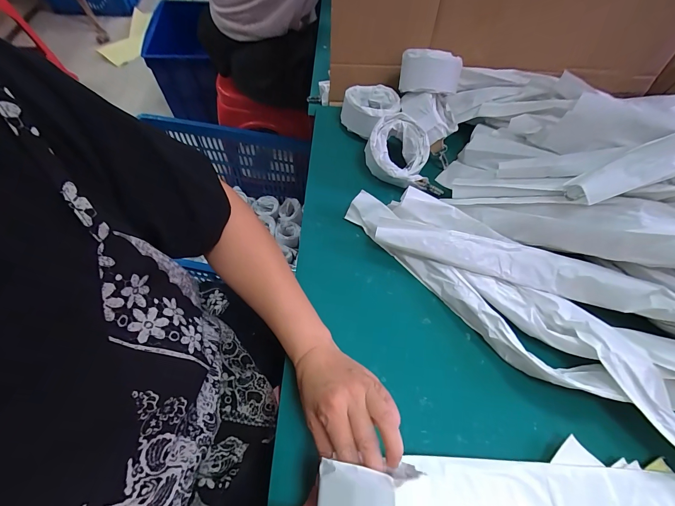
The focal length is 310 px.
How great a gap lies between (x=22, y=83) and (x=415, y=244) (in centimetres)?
36.9

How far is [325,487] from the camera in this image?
252 millimetres

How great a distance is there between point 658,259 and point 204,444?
511mm

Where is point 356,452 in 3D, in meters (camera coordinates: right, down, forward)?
(0.016, 0.170, 0.266)

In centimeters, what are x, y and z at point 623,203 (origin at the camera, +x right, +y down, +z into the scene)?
(33.7, -5.8, 36.6)

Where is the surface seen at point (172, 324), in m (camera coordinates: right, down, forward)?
(-0.126, 0.055, 0.237)

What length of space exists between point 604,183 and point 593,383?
22.6cm

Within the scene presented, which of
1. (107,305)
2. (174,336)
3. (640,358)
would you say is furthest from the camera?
(640,358)

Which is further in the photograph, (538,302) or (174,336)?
(538,302)

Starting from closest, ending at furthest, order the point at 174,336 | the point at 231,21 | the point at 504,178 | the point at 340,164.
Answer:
the point at 174,336, the point at 504,178, the point at 340,164, the point at 231,21

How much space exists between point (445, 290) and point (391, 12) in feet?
1.965

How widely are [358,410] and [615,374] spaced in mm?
290

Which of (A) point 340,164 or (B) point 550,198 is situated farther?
(A) point 340,164

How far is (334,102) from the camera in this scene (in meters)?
0.593

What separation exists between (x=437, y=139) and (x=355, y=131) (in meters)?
0.138

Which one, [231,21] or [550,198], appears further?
[231,21]

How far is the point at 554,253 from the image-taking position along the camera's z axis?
0.399 m

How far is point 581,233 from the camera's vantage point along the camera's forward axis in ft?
1.239

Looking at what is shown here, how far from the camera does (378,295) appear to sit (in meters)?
0.417

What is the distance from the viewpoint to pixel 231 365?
1.374 feet

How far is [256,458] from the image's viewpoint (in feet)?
1.366

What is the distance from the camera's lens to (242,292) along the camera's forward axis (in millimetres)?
350

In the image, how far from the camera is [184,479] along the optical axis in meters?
0.231
